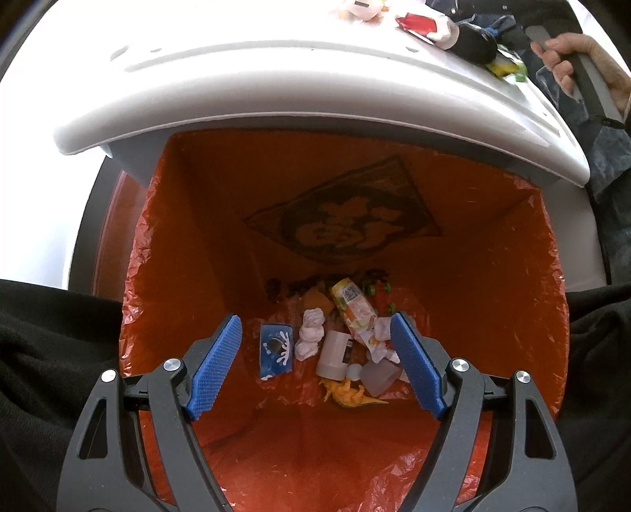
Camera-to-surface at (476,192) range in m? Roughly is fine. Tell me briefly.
Estimated at 0.20 m.
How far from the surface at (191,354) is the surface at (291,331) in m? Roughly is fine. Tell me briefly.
It's about 0.28 m.
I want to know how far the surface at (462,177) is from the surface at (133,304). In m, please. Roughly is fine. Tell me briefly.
Best guess: 0.26 m.
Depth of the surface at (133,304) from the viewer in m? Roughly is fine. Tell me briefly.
Estimated at 0.10 m.
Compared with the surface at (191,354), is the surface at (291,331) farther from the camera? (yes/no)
Yes.
